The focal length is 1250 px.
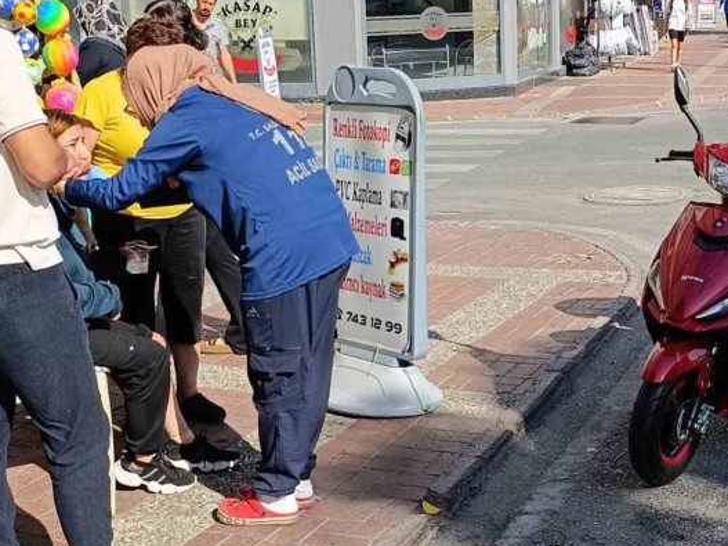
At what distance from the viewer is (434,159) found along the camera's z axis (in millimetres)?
14914

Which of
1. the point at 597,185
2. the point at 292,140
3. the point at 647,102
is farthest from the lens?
the point at 647,102

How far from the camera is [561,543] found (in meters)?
4.49

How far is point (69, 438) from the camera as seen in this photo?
370 cm

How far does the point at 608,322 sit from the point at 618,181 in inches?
218

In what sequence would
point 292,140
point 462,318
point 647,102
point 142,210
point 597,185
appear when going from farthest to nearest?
point 647,102
point 597,185
point 462,318
point 142,210
point 292,140

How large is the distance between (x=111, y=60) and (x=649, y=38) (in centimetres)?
2566

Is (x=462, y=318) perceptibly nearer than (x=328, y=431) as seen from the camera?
No

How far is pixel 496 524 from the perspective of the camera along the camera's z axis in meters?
4.72

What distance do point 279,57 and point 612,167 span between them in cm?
931

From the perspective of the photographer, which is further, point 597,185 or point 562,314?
point 597,185

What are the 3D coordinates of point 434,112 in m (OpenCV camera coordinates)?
(1.13, -2.57, 20.01)

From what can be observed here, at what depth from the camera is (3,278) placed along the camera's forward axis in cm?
350

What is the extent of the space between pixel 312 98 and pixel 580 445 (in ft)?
52.9

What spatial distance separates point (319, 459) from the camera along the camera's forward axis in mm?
5287

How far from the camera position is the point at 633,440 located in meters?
4.76

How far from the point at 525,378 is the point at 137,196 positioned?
266 cm

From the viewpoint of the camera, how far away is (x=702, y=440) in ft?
17.5

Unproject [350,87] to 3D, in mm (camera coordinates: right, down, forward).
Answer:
(-63, -865, 5850)

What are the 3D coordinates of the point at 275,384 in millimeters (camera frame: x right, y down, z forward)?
(-318, 404, 4515)

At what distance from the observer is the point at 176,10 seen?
16.6 ft

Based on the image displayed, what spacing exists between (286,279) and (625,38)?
24.3 metres

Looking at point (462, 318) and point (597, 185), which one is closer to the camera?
point (462, 318)
